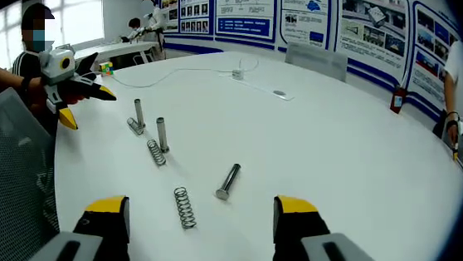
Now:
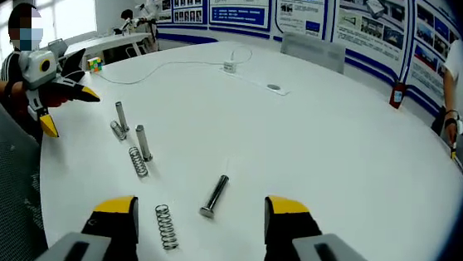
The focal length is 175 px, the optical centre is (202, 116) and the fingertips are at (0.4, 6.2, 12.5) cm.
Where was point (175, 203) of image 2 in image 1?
[192, 187]
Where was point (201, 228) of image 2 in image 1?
[216, 209]
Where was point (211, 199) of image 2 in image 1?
[226, 182]
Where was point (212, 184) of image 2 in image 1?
[225, 171]
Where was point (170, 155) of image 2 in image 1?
[185, 147]
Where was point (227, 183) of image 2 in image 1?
[239, 171]
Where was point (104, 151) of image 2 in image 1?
[122, 144]
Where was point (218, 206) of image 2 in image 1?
[232, 189]
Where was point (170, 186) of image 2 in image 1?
[186, 174]
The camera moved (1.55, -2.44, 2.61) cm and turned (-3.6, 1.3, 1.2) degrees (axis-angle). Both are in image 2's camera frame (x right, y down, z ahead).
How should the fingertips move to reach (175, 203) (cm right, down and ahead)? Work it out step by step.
In image 1: (192, 187)
Lens distortion: too large to triangulate
Depth by eye ≈ 18.7 cm
Right of the camera ≈ -3.2 cm
Down from the camera ≈ 10.2 cm
From the fingertips = (right, down, depth) - fingertips = (-3.2, 10.2, 18.7) - (0.4, 6.2, 12.5) = (-3.6, 4.0, 6.2) cm
Between the fingers? no
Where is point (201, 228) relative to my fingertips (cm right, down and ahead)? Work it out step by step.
In image 1: (216, 209)
Lens distortion: too large to triangulate
Depth by eye ≈ 16.0 cm
Right of the camera ≈ -0.1 cm
Down from the camera ≈ 12.0 cm
From the fingertips = (right, down, depth) - fingertips = (-0.1, 12.0, 16.0) - (0.4, 6.2, 12.5) = (-0.5, 5.8, 3.5) cm
Between the fingers? no
